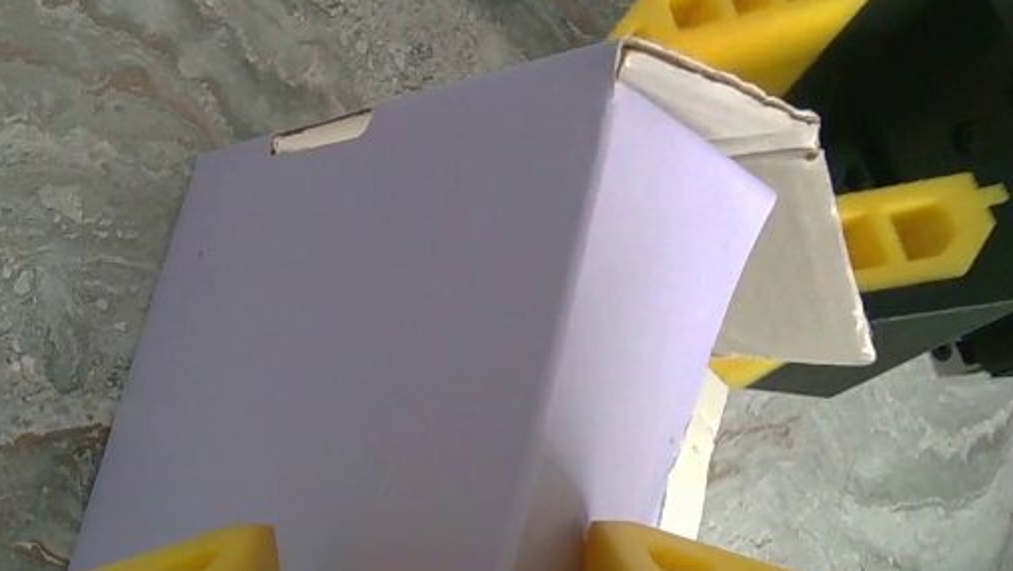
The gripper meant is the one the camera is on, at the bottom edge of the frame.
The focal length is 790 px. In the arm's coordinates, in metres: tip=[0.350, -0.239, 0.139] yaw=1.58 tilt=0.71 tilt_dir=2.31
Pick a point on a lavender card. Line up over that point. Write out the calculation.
Lavender card: at (407, 353)
Spot straight below the gripper: (427, 569)
Offset right in the picture ≈ 0.002 m
Offset up in the picture ≈ 0.025 m
Picture right, in the arm's axes = (cos(yaw), sin(yaw)) = (cos(1.58), sin(1.58)) = (-0.009, 1.000)
Picture up, in the arm's axes = (-sin(yaw), cos(yaw)) = (-1.000, -0.009)
Move = offset right × picture right + offset up × picture up = 0.002 × (-0.009, 1.000) + 0.025 × (-1.000, -0.009) = (-0.025, 0.002) m
Goal = tip + move = (0.350, -0.239) + (-0.025, 0.002) = (0.325, -0.237) m
Length of the move = √((-0.025)² + 0.002²) = 0.025 m
Lined up already (within 0.02 m)? 0.025 ≥ 0.02, so no
